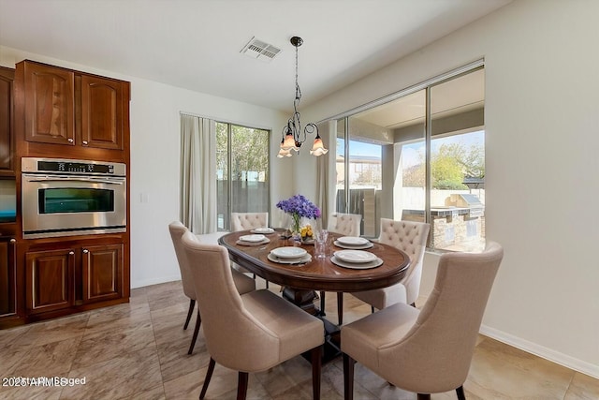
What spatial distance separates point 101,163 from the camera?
2746 millimetres

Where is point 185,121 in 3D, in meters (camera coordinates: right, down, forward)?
(-1.72, -1.19, 3.87)

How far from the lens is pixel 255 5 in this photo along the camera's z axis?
2.12 meters

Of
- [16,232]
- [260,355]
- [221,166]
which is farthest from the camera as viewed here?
[221,166]

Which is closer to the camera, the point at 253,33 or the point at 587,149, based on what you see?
the point at 587,149

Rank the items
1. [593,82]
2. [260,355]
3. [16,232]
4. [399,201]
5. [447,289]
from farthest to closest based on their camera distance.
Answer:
[399,201] > [16,232] > [593,82] > [260,355] > [447,289]

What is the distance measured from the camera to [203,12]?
220cm

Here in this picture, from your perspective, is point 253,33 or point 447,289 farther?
point 253,33

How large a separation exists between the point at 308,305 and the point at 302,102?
3446 millimetres

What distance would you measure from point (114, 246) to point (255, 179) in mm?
2412

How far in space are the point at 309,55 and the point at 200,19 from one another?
3.87 ft

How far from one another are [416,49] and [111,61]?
3513mm

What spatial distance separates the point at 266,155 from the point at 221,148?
0.87 metres

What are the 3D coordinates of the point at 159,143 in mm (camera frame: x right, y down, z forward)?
(-1977, -793, 3605)

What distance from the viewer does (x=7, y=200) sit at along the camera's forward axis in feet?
8.65

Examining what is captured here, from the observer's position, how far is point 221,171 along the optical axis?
4.27m

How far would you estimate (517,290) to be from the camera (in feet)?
7.02

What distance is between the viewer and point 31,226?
2422 millimetres

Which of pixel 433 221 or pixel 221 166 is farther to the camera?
pixel 221 166

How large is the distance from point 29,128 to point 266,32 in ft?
8.01

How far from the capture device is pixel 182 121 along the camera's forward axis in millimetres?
3842

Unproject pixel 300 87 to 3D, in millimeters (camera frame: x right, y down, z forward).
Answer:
(21, -1673, 3801)

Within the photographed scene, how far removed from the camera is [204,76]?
3.41 m
